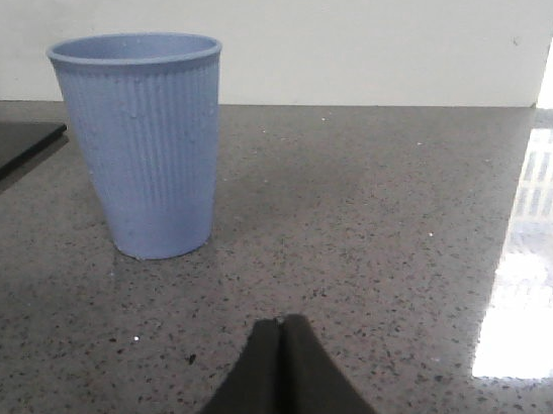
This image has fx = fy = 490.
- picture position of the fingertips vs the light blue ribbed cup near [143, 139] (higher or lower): lower
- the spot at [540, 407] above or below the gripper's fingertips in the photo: below
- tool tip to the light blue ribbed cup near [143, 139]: 0.15 m
